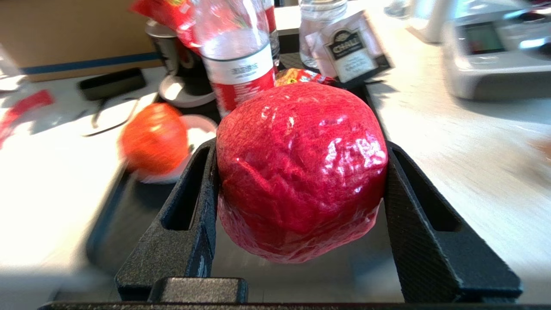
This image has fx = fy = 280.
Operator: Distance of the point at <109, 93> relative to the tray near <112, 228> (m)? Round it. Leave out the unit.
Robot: 0.28
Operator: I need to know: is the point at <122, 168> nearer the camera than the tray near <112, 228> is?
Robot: No
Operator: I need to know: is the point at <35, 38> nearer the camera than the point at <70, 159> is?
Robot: No
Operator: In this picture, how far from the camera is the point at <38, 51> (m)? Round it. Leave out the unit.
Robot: 0.51
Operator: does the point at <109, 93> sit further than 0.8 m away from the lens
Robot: No
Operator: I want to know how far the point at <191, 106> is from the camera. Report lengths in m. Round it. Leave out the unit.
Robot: 0.44
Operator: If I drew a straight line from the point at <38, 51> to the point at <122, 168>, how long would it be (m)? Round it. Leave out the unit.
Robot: 0.35
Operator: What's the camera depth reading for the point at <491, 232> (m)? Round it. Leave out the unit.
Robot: 0.25
